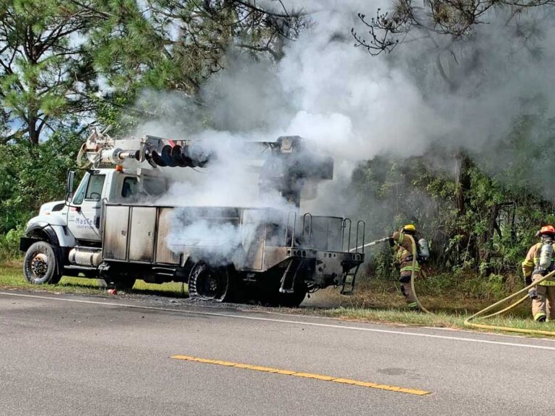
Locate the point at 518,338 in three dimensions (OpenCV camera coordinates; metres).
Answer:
(2.94, 1.60, 8.71)

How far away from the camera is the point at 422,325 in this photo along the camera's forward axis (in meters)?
9.98

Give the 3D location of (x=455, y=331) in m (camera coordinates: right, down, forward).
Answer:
(2.34, 1.62, 9.40)

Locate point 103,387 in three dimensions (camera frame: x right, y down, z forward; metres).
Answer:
(-1.36, 1.41, 5.74)

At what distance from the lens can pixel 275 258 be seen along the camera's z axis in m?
11.5

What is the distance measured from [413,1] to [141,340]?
790 centimetres

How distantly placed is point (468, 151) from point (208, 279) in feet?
19.7

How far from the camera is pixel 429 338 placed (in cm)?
856

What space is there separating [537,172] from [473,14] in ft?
11.7

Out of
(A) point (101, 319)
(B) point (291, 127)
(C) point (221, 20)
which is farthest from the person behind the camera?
(C) point (221, 20)

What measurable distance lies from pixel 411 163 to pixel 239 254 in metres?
5.98

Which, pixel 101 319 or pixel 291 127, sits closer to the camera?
pixel 101 319

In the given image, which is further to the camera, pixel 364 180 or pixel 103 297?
pixel 364 180

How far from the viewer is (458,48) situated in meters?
13.2

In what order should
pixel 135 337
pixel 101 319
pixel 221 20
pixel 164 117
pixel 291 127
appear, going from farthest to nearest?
pixel 164 117 → pixel 221 20 → pixel 291 127 → pixel 101 319 → pixel 135 337

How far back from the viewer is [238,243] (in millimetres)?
11827

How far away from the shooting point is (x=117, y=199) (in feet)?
47.3

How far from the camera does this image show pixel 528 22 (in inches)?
502

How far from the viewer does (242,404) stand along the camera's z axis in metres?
5.24

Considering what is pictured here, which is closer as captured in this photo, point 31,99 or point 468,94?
point 468,94

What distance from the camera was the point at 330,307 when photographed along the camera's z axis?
13.3 metres

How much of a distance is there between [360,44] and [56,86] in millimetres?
10633

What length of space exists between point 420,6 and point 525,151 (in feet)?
12.1
